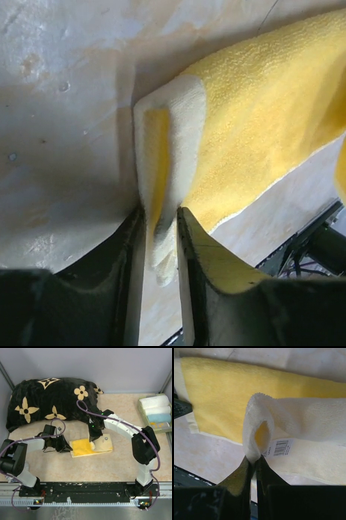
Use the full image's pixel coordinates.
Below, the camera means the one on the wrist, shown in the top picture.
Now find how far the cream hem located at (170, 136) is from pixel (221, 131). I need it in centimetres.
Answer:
Between pixel (221, 131) and the cream hem located at (170, 136), the distance is 3.4 centimetres.
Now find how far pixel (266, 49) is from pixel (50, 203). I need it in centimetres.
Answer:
Between pixel (50, 203) and pixel (266, 49), the distance is 10.2 centimetres.
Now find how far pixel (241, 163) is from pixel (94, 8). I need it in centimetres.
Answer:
Between pixel (94, 8) and pixel (241, 163), the distance is 12.0 centimetres.
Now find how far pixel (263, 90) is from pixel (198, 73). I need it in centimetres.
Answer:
Between pixel (198, 73) and pixel (263, 90), the distance is 4.4 centimetres.
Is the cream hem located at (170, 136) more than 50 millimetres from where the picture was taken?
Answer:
Yep.
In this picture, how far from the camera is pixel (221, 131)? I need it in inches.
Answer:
Along the camera's viewing axis, pixel (221, 131) is 5.4 inches out.
